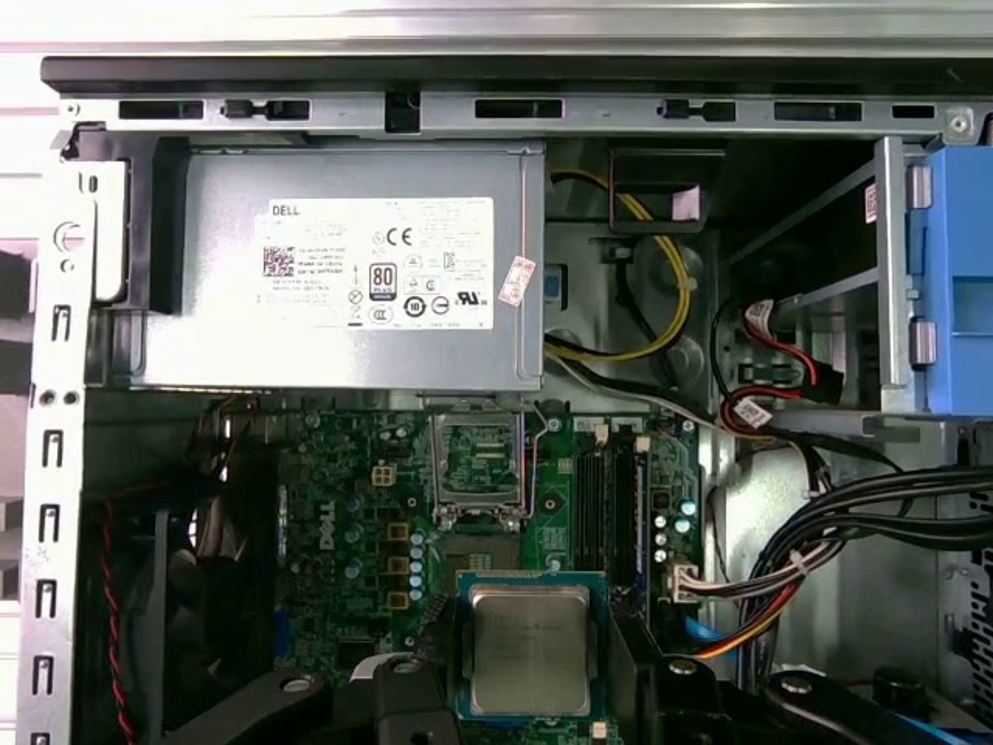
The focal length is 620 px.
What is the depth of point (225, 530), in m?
0.250
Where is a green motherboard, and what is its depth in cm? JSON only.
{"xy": [401, 500], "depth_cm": 33.3}
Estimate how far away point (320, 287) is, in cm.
19.6
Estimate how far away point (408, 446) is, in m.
0.334
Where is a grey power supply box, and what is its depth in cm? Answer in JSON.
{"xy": [374, 264], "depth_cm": 19.6}
